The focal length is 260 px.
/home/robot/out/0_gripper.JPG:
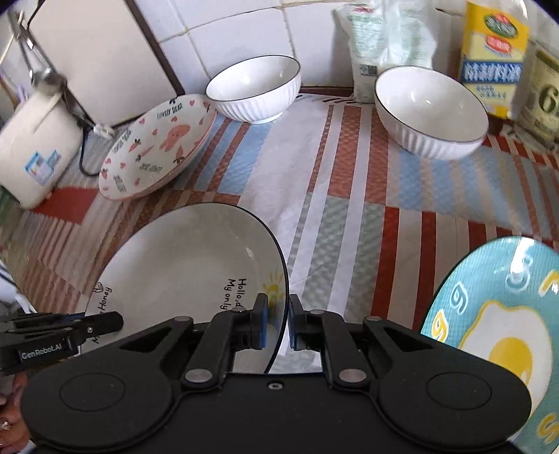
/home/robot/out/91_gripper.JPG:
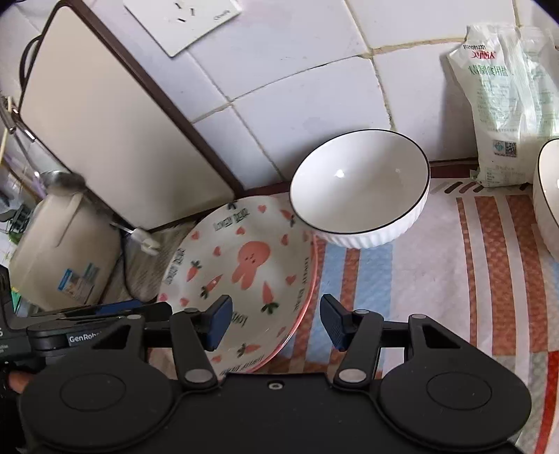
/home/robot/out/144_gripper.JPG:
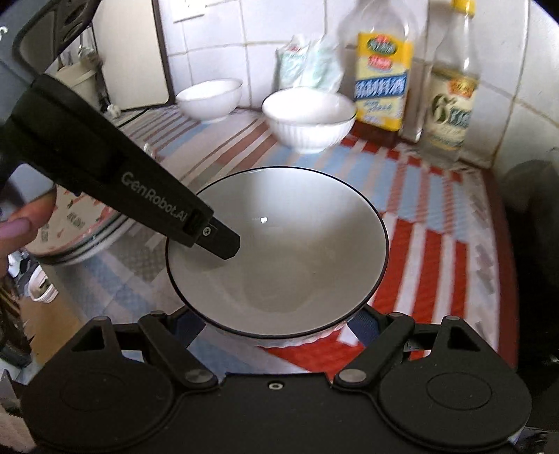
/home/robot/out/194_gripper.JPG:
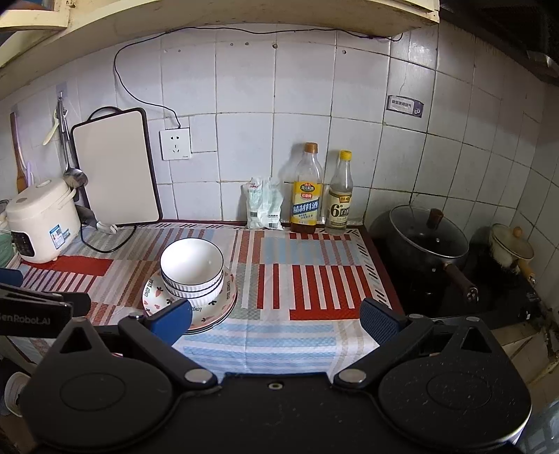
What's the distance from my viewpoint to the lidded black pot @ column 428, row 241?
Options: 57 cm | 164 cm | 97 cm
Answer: 57 cm
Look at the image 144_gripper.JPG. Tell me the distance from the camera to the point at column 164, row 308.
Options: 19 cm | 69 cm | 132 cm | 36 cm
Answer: 19 cm
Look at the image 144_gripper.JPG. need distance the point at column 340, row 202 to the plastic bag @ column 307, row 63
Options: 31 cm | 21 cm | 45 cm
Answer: 31 cm
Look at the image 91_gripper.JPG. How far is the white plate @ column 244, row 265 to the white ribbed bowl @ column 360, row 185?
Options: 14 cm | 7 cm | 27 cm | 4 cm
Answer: 14 cm
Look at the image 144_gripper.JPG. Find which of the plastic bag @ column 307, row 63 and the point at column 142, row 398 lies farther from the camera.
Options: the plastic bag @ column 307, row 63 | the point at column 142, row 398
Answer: the plastic bag @ column 307, row 63
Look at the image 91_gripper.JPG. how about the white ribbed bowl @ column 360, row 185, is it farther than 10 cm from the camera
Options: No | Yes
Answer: Yes
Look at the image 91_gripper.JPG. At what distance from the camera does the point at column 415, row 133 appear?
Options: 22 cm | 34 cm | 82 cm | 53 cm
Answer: 22 cm
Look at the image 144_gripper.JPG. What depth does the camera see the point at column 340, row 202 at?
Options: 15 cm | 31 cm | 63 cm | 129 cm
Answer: 15 cm
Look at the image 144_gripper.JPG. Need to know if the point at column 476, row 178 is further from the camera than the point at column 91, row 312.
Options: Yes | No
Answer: Yes
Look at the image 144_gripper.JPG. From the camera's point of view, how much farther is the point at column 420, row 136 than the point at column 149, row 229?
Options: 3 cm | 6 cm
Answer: 6 cm
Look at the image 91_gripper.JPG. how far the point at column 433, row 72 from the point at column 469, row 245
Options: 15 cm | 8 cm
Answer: 15 cm
